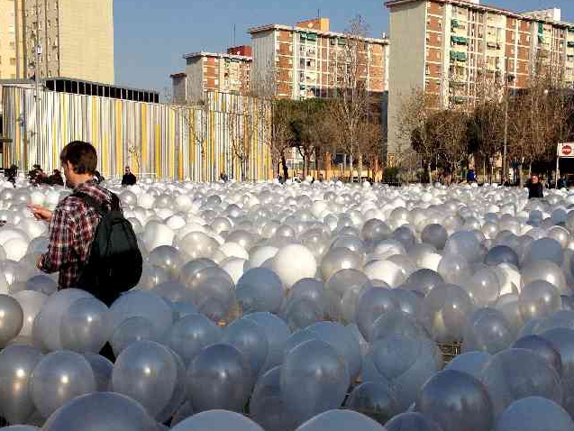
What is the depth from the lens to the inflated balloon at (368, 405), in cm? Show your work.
Opposite edges: (350, 392), (397, 412)
Actual size parallel to the image plane ≈ 27.1 cm
Size in the image = √((397 - 350)² + (412 - 392)²) = 51 px
Focal length ≈ 790 px
Distance from the camera = focal length · actual size / size in the image = 790 · 27.1 / 51 = 419.8 cm
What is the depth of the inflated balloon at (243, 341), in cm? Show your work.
Opposite edges: (225, 328), (262, 370)
Actual size parallel to the image plane ≈ 34.8 cm
Size in the image = √((262 - 225)² + (370 - 328)²) = 56 px
Distance from the camera = focal length · actual size / size in the image = 790 · 34.8 / 56 = 490.9 cm
